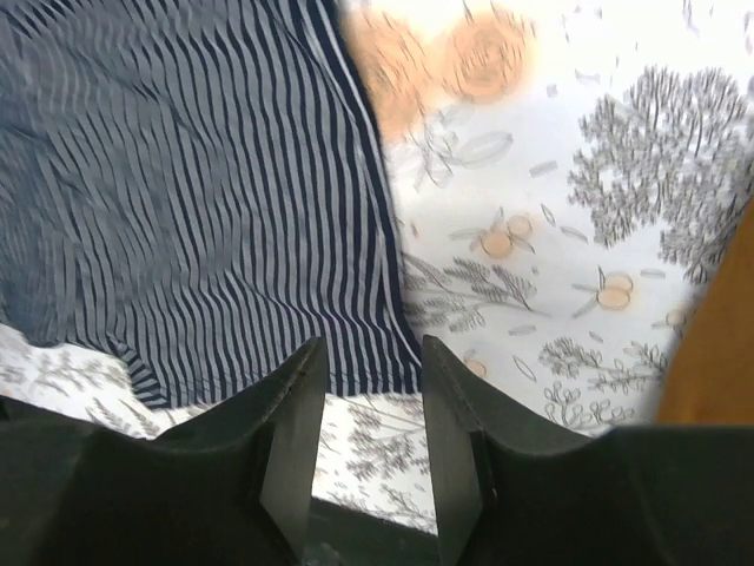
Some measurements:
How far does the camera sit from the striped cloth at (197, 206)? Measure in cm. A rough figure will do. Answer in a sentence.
The distance between the lens and the striped cloth at (197, 206) is 23 centimeters.
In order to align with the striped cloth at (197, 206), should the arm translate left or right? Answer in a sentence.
The side of the gripper that the striped cloth at (197, 206) is on is the left.
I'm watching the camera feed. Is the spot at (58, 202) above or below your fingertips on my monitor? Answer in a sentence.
The spot at (58, 202) appears above the fingertips in the photo.
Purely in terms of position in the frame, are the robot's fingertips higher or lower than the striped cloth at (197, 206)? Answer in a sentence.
In the frame, the robot's fingertips appear lower than the striped cloth at (197, 206).
